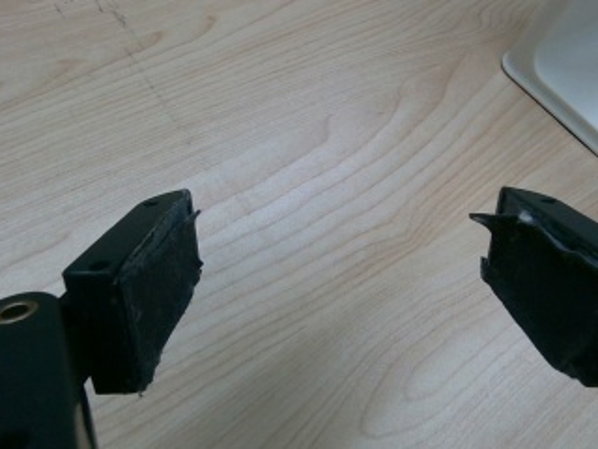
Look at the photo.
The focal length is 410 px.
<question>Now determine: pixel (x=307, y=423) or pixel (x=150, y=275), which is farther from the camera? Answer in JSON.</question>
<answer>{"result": "pixel (x=307, y=423)"}</answer>
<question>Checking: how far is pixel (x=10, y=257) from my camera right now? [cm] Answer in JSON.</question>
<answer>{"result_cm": 16.5}</answer>
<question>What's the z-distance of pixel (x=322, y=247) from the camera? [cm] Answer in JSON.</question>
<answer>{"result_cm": 18.1}</answer>
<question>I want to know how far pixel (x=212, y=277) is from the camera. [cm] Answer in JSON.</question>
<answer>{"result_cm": 17.0}</answer>
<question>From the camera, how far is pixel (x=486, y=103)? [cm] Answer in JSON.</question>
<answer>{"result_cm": 23.5}</answer>
